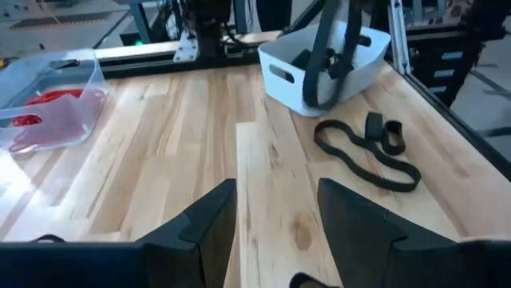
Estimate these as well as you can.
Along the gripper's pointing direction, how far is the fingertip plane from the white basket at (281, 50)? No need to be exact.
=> 0.38 m ahead.
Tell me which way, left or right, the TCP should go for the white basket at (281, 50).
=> Right!
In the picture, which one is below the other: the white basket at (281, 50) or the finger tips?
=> In the picture, the finger tips are below the white basket at (281, 50).
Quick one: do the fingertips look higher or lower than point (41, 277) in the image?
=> The fingertips are higher in the image.
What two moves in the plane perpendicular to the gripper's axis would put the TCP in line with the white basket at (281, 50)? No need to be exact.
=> The gripper should go 0.03 m right and 0.06 m up.
